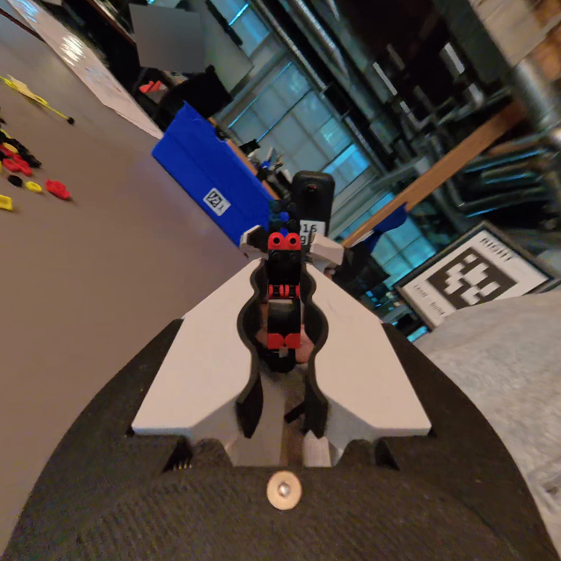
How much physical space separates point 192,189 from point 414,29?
4.376m

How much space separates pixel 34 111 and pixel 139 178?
0.382ft

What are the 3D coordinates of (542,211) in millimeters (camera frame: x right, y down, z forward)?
(2704, -714, 2962)

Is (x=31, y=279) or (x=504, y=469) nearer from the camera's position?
(x=504, y=469)

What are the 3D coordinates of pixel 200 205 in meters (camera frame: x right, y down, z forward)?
(-0.143, -0.134, 0.536)

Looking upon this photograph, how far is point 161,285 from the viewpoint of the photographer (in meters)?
0.258

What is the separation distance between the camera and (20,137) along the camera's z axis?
245 millimetres

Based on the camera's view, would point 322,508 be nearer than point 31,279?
Yes

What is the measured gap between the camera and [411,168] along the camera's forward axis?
4.195 metres

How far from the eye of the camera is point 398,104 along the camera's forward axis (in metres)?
4.164

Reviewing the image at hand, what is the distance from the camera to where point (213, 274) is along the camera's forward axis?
370 millimetres

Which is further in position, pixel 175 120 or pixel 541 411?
pixel 175 120

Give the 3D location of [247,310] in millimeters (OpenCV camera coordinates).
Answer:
(-11, 11, 100)

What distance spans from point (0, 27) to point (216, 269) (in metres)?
0.383

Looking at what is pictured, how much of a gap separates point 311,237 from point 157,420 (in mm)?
136

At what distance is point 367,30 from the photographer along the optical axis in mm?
4069

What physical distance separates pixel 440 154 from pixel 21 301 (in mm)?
4452

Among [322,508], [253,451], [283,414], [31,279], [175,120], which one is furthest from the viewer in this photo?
[175,120]

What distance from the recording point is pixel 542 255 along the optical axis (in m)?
2.759

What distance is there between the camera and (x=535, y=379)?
0.248 meters

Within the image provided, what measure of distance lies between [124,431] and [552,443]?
280mm

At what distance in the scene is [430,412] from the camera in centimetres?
6.5

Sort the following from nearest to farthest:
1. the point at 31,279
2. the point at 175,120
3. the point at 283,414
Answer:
the point at 31,279
the point at 283,414
the point at 175,120
